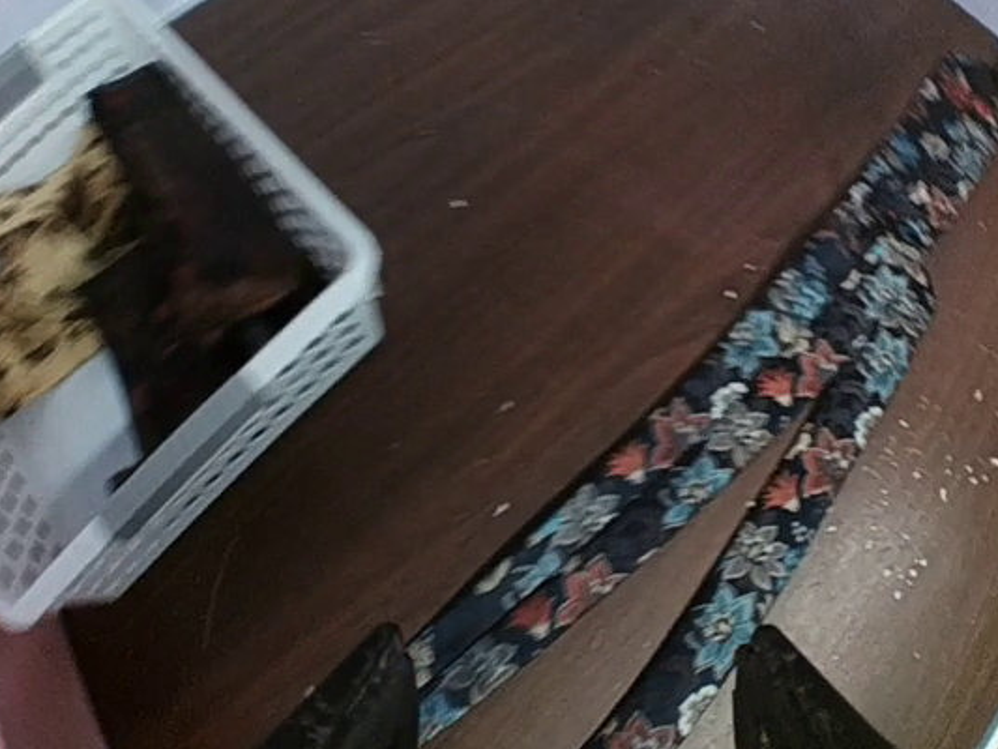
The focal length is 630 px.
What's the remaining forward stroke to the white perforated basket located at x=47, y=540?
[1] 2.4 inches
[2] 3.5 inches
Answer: [2] 3.5 inches
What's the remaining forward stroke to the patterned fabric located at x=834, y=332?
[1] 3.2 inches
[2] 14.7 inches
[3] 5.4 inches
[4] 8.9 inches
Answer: [4] 8.9 inches
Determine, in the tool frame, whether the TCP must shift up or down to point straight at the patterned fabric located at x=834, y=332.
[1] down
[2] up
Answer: [1] down
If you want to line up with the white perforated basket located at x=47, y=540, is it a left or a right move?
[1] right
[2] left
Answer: [2] left
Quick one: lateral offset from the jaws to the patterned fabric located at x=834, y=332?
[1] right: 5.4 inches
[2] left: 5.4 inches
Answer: [1] right: 5.4 inches
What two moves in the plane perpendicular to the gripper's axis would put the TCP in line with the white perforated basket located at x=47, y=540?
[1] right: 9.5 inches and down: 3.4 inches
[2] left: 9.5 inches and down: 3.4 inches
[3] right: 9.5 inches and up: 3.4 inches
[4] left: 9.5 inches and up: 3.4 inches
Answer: [2] left: 9.5 inches and down: 3.4 inches
